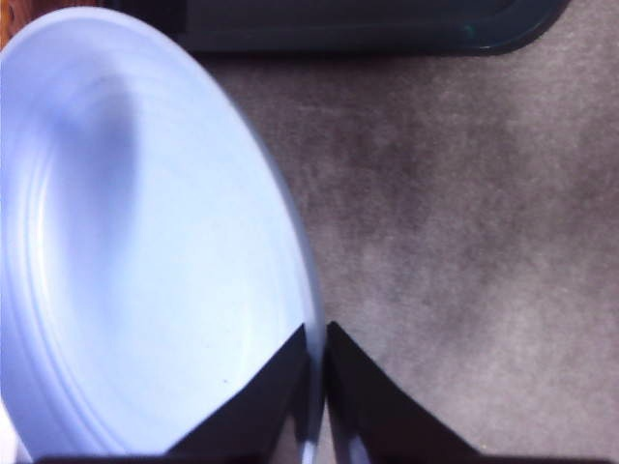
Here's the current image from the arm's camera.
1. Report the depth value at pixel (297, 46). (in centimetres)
Around 20.2 cm.
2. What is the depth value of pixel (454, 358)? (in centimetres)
Around 17.6 cm.
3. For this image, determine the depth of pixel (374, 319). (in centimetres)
Around 19.4 cm.
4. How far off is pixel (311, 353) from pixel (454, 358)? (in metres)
Around 0.094 m.
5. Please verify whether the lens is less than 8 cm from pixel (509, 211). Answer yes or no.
No.
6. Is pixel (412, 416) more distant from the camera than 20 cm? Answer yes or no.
No.
